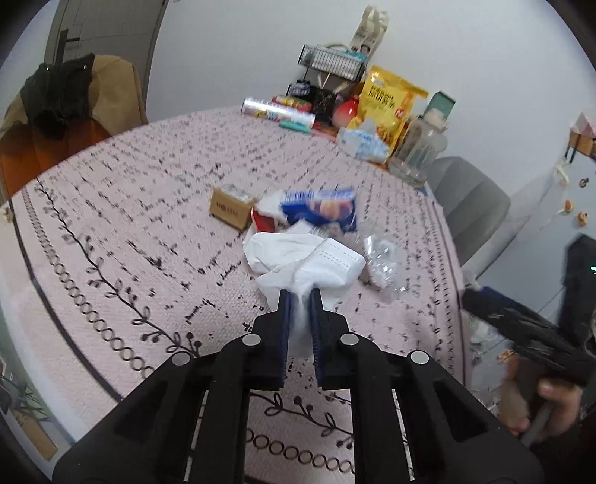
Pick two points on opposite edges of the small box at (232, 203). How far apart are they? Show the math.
Real size ≈ 3.9 cm
Edges: (222, 221), (241, 189)
Size in the image = √((241 − 222)² + (221 − 189)²) = 37 px
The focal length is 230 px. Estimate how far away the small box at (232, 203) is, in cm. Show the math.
Depth = focal length × real size / size in the image = 230 × 3.9 / 37 = 24.2 cm
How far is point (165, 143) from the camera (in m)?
0.324
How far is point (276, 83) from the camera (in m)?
0.955
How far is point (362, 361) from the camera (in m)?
0.064
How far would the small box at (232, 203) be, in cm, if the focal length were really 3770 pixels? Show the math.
Depth = focal length × real size / size in the image = 3770 × 3.9 / 37 = 397.4 cm
